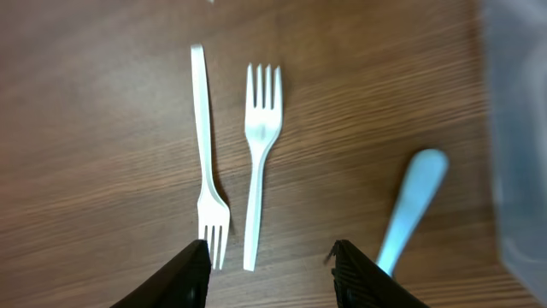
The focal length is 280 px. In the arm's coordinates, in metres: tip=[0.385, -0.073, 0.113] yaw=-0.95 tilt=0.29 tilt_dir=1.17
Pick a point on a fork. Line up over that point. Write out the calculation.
Fork: pixel (262, 111)
Spot straight below the gripper: (296, 166)
Error right in the picture ≈ -0.025 m
Error up in the picture ≈ 0.041 m
Picture right, in the arm's axes = (cos(yaw), sin(yaw)) = (cos(-0.95), sin(-0.95)) = (0.582, -0.813)
Picture up, in the arm's axes = (-sin(yaw), cos(yaw)) = (0.813, 0.582)
Move = error right × picture right + error up × picture up = -0.025 × (0.582, -0.813) + 0.041 × (0.813, 0.582) = (0.019, 0.044) m
Target = tip + move = (0.385, -0.073) + (0.019, 0.044) = (0.404, -0.029) m
Distance to move = √(0.019² + 0.044²) = 0.048 m
Lined up to begin with (within 0.02 m)? 0.048 ≥ 0.02, so no
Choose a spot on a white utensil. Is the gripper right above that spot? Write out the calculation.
White utensil: pixel (428, 167)
Spot straight below the gripper: (296, 166)
Error right in the picture ≈ 0.091 m
Error up in the picture ≈ 0.006 m
Picture right, in the arm's axes = (cos(yaw), sin(yaw)) = (cos(-0.95), sin(-0.95)) = (0.582, -0.813)
Picture up, in the arm's axes = (-sin(yaw), cos(yaw)) = (0.813, 0.582)
Move = error right × picture right + error up × picture up = 0.091 × (0.582, -0.813) + 0.006 × (0.813, 0.582) = (0.058, -0.070) m
Target = tip + move = (0.385, -0.073) + (0.058, -0.070) = (0.443, -0.143) m
Distance to move = √(0.058² + (-0.070)²) = 0.091 m
Lined up (within 0.02 m)? 0.091 ≥ 0.02, so no
